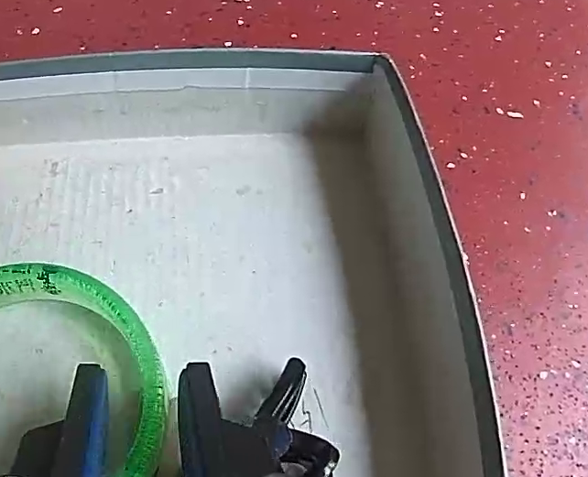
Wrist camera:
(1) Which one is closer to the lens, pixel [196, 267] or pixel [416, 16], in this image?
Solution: pixel [196, 267]
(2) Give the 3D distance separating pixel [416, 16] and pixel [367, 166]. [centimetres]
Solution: 10.4
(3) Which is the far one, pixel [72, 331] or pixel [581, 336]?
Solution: pixel [581, 336]
